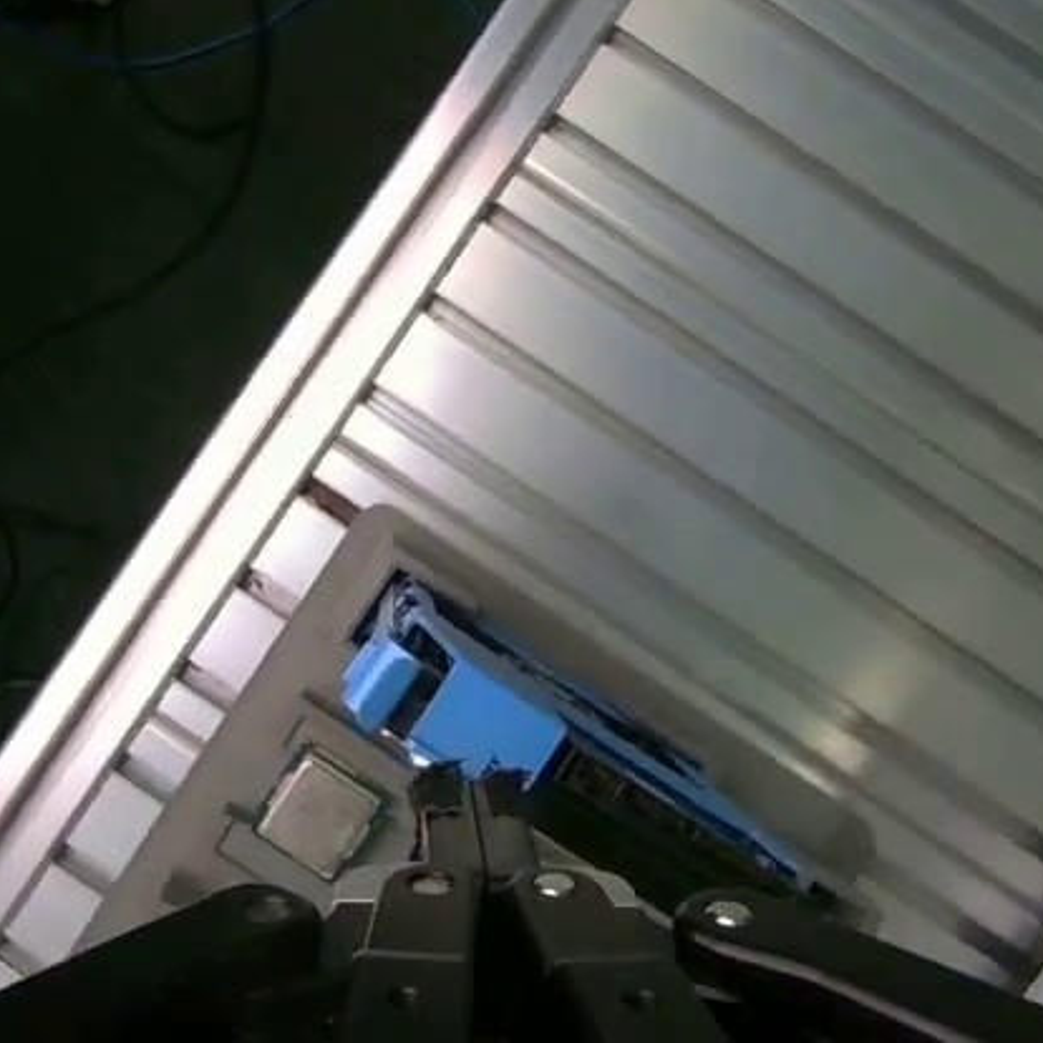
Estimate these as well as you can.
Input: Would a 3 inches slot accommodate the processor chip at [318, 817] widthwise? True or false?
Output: true
